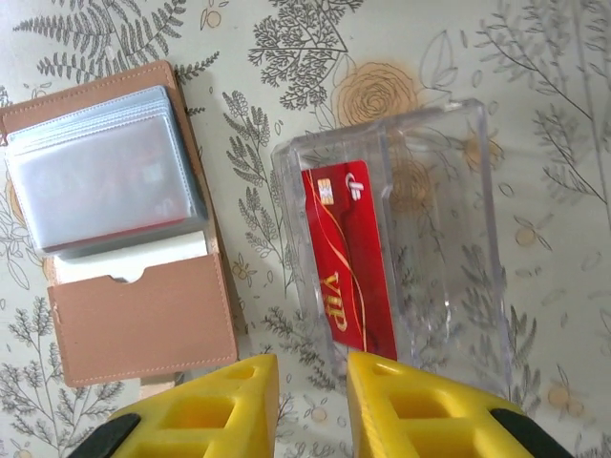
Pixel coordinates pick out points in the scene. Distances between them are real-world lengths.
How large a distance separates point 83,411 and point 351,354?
23.1 cm

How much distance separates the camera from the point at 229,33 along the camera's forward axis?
0.183 metres

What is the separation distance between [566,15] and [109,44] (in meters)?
0.220

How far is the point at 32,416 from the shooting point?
0.241 meters

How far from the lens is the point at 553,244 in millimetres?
183

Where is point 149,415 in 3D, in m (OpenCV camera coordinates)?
(-0.027, 0.032, 0.063)

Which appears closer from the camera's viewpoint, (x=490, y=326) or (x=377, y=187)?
(x=377, y=187)

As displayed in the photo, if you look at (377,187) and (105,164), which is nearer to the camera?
(377,187)

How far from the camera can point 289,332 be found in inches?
8.19

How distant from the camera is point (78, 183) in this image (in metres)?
0.192

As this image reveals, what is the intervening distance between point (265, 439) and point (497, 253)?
157 millimetres

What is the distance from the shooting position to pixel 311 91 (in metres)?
0.184

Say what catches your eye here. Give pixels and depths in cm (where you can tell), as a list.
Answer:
- red credit card (348, 262): 16.2 cm
- clear box (449, 172)

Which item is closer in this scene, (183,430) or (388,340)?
(183,430)

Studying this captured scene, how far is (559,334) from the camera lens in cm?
19.0

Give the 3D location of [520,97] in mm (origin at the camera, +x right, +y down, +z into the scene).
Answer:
(99, -61, 173)

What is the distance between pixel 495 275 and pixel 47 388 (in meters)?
0.277

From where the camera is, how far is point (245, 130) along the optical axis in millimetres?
191
